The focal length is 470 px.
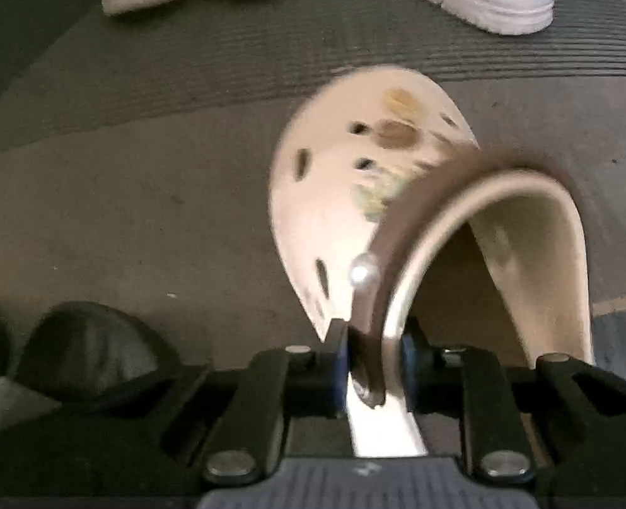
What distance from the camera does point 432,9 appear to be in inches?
14.04

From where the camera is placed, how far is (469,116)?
0.284 m

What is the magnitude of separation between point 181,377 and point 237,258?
0.165 meters

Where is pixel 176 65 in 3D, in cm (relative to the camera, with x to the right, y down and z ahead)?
(-11.3, -14.8, 34.5)

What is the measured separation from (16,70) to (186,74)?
222 mm

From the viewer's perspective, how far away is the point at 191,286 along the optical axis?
0.241 metres

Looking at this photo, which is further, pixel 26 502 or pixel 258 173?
pixel 258 173

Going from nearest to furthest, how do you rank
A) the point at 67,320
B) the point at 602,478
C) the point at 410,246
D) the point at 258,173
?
the point at 602,478 → the point at 410,246 → the point at 67,320 → the point at 258,173

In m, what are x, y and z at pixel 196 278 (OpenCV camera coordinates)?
(-0.062, 0.013, 0.243)

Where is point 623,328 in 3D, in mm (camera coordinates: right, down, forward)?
(156, 40, 200)

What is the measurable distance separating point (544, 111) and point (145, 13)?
0.375 metres

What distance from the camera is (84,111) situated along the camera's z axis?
33.0 centimetres

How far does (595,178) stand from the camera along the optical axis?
0.249 metres

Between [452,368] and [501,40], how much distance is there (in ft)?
1.093

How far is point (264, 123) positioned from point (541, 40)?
0.784 feet

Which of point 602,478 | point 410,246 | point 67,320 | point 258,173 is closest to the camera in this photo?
point 602,478

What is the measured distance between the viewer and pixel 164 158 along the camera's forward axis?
29.1cm

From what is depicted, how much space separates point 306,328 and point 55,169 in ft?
0.726

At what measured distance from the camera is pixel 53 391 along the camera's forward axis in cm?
20.0

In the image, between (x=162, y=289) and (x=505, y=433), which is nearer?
(x=505, y=433)

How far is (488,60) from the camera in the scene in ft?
1.033

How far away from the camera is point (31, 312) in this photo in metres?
0.242
